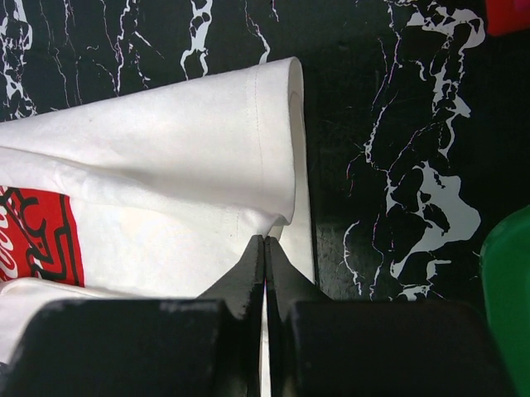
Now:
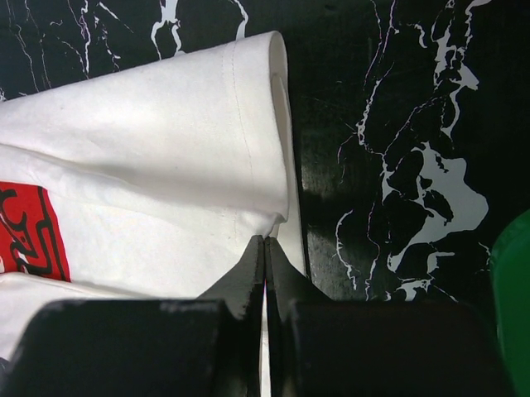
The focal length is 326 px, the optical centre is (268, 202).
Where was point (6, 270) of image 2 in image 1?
[19, 276]
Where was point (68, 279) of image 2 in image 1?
[82, 285]
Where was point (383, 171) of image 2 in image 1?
[387, 186]
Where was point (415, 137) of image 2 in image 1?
[415, 157]
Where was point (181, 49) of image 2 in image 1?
[208, 74]
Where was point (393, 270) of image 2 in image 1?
[396, 276]
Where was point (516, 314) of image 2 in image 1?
[500, 301]
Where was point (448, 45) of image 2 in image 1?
[444, 79]
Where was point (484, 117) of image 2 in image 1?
[475, 141]
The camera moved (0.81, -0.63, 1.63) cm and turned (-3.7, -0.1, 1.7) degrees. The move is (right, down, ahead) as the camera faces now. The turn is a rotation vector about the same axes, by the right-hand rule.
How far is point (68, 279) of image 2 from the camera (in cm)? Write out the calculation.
In image 1: (82, 285)
Lens distortion: small
Without the rotation = (82, 285) rotated by (3.7, 0.1, -1.7) degrees = (88, 268)
Parallax in x = 88 - 68 = 20 px
Pixels from centre = 88 - 268 = -180 px
Depth = (focal length * move right - pixels from centre * move ahead) / parallax = (326 * 0.81 - (-180) * 1.63) / 20 = (264.06 - (-293.4)) / 20 = 557.46 / 20 = 27.9 cm
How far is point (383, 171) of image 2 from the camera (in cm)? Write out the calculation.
In image 1: (387, 186)
Lens distortion: small
Without the rotation = (387, 186) rotated by (3.7, 0.1, -1.7) degrees = (387, 161)
Parallax in y = 161 - 171 = -10 px
Pixels from centre = 161 - 202 = -41 px
Depth = (focal length * move down - pixels from centre * move ahead) / parallax = (326 * (-0.63) - (-41) * 1.63) / (-10) = (-205.38 - (-66.83)) / (-10) = -138.55 / (-10) = 13.9 cm
